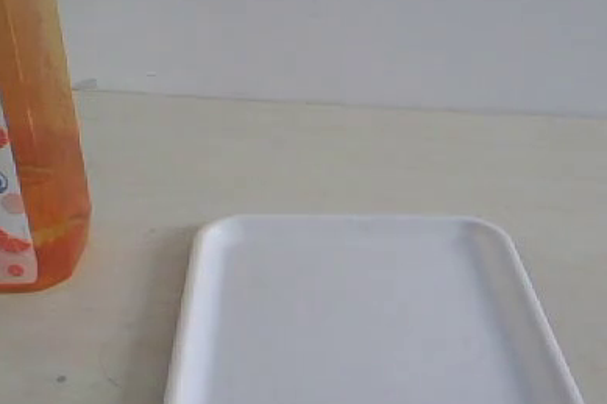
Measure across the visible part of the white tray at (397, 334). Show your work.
Actual size ≈ 19.9 cm
Edges: (166, 399), (579, 399)
Size in pixels = 579 - 166 = 413 px
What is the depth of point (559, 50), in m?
0.632
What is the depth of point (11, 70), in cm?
36.4
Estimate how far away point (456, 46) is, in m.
0.632
